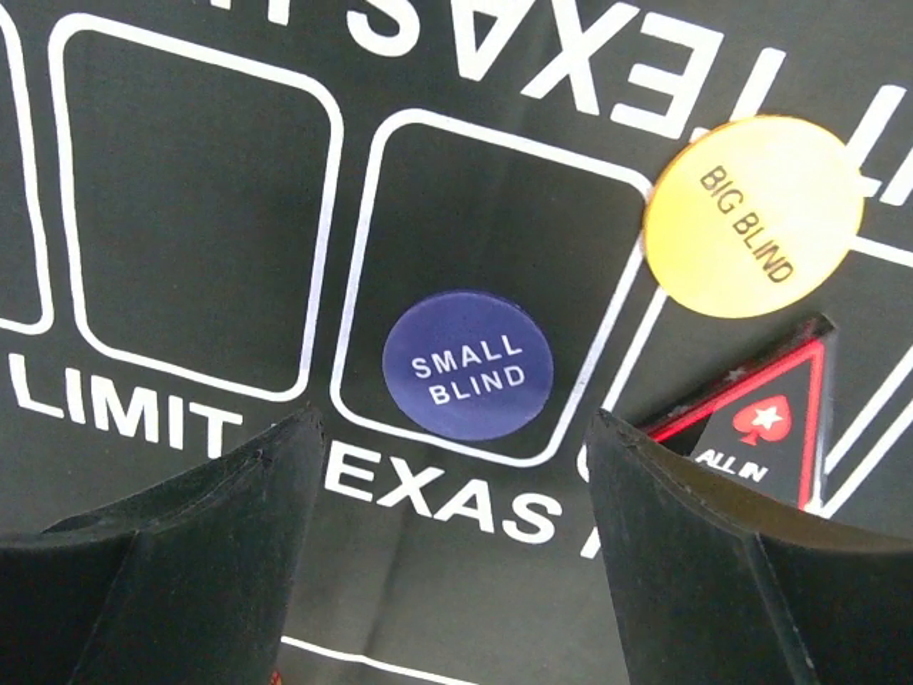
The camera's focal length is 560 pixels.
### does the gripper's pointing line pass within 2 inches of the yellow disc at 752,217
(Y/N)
N

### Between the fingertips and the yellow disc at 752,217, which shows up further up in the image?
the yellow disc at 752,217

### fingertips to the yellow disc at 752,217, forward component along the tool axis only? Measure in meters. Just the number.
0.026

